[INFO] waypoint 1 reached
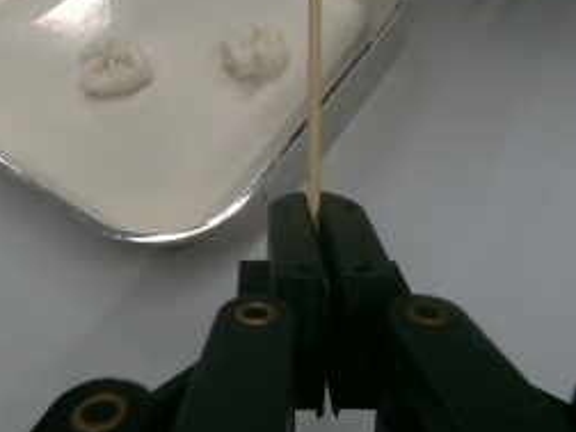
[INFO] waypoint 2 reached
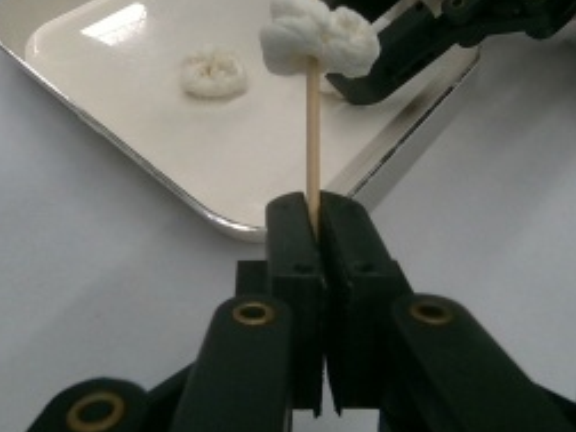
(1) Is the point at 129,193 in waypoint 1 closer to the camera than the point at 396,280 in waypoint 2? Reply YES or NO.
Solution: NO
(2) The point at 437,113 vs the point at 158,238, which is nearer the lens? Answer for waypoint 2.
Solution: the point at 158,238
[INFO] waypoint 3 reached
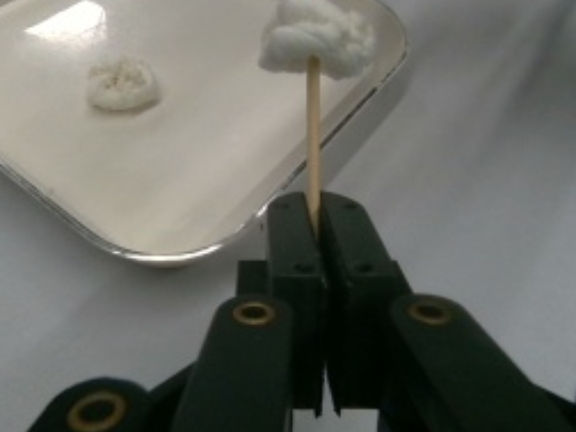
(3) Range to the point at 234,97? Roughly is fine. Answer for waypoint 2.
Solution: ~187 mm
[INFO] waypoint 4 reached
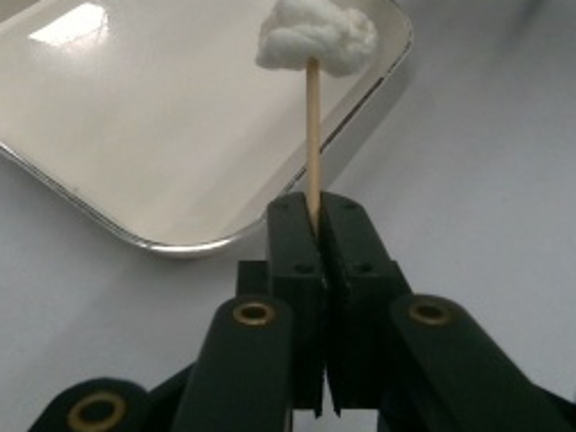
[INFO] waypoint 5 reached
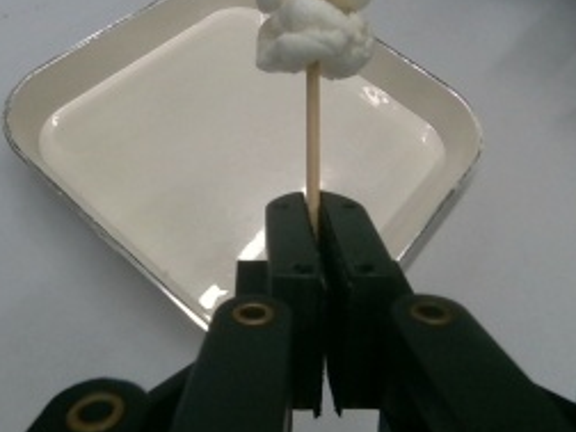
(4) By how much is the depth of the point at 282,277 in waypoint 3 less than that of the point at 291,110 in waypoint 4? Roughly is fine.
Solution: 111 mm
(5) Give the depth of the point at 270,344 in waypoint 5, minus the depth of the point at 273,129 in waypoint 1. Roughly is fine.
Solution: -104 mm
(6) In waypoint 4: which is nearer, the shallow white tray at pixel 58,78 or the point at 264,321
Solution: the point at 264,321
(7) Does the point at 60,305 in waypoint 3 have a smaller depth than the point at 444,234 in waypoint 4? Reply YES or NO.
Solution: YES
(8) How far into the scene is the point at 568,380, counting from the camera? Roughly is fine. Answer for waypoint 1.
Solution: ~134 mm
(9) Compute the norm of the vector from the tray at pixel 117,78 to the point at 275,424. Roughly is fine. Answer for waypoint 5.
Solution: ~193 mm
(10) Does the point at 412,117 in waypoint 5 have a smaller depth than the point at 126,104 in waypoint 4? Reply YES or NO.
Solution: NO
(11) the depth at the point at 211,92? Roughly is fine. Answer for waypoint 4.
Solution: ~187 mm
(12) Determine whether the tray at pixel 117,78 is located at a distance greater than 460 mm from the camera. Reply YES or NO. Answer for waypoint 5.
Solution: NO
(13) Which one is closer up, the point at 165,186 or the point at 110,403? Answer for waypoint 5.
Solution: the point at 110,403
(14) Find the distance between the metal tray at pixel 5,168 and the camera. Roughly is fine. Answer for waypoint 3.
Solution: ~131 mm
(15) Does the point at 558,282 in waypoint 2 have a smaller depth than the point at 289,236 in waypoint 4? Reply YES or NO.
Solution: NO
